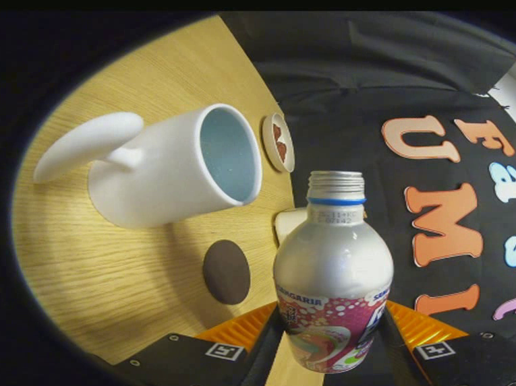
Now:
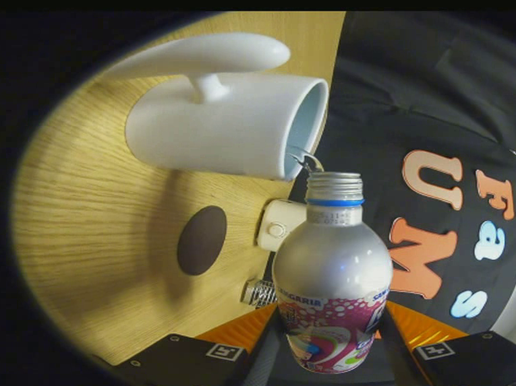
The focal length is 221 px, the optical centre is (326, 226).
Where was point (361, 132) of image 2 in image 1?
[331, 121]
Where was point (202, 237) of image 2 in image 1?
[223, 269]
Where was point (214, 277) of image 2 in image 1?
[257, 300]
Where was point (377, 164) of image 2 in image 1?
[361, 145]
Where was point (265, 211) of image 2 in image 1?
[276, 227]
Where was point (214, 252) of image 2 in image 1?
[244, 278]
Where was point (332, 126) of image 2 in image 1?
[299, 126]
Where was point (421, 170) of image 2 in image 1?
[404, 137]
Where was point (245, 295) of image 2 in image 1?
hidden
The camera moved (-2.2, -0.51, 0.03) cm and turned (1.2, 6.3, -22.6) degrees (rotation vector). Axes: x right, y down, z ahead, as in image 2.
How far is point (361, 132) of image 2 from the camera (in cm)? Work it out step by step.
Same point in image 1: (331, 121)
Lens distortion: too large to triangulate
Depth ≈ 65.8 cm
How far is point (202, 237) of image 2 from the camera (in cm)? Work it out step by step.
Same point in image 1: (223, 269)
Lens distortion: too large to triangulate
Depth ≈ 21.6 cm
